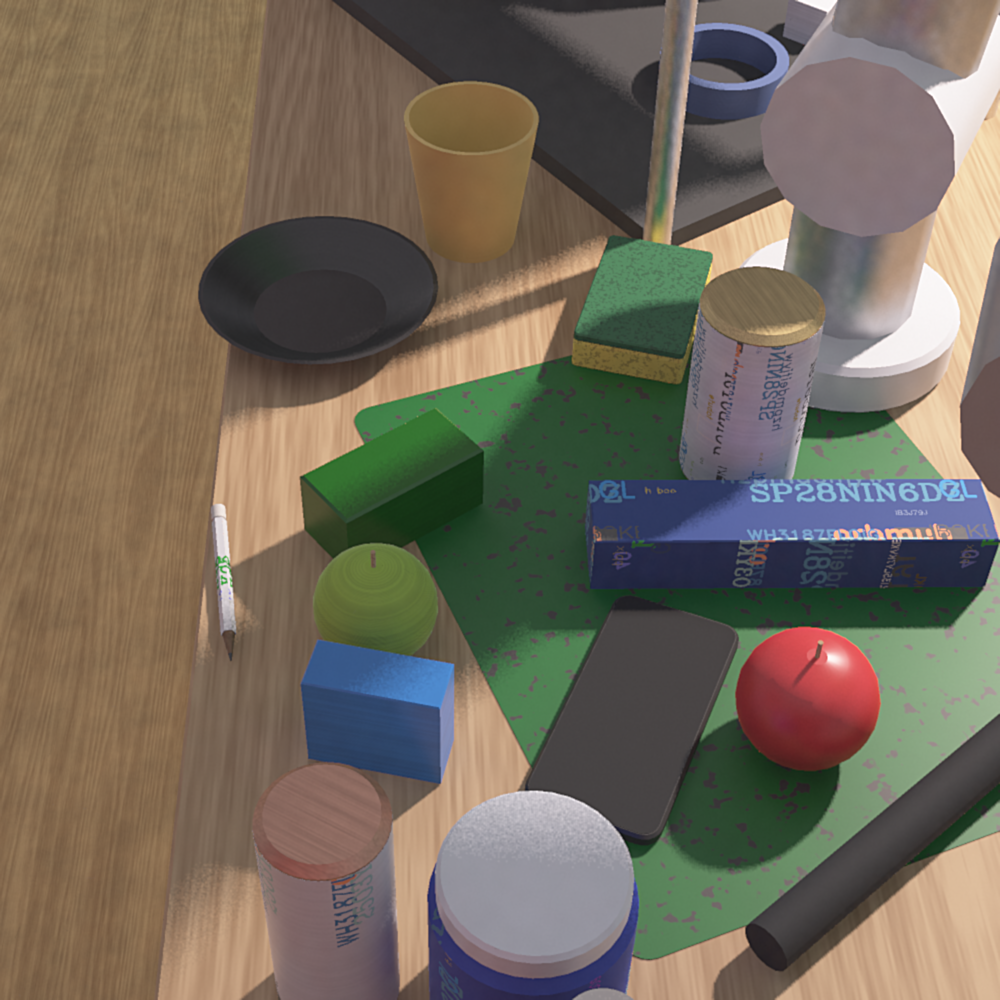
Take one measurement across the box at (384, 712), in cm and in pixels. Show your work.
Real size: about 7.2 cm
Opposite edges: (302, 697), (453, 725)
Apparent size = sqrt((453 - 302)^2 + (725 - 697)^2) = 154 px
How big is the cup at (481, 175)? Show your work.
Real size: about 11.4 cm
Opposite edges: (464, 82), (497, 257)
Apparent size = sqrt((497 - 464)^2 + (257 - 82)^2) = 178 px
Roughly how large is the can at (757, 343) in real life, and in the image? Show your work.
Real size: about 11.7 cm
Opposite edges: (740, 479), (767, 267)
Apparent size = sqrt((767 - 740)^2 + (479 - 267)^2) = 214 px
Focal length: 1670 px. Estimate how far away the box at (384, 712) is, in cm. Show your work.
Depth = focal length * real size / apparent size = 1670 * 7.2 / 154 = 78.1 cm
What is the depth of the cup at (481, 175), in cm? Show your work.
Depth = focal length * real size / apparent size = 1670 * 11.4 / 178 = 107.0 cm
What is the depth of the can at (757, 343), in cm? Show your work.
Depth = focal length * real size / apparent size = 1670 * 11.7 / 214 = 91.3 cm
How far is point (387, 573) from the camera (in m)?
0.824
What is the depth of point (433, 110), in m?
1.081
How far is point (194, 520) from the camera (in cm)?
195.9
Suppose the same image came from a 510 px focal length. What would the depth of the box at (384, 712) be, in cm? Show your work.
Depth = focal length * real size / apparent size = 510 * 7.2 / 154 = 23.8 cm
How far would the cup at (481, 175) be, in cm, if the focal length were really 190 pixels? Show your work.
Depth = focal length * real size / apparent size = 190 * 11.4 / 178 = 12.2 cm
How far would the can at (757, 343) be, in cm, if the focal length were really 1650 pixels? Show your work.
Depth = focal length * real size / apparent size = 1650 * 11.7 / 214 = 90.2 cm
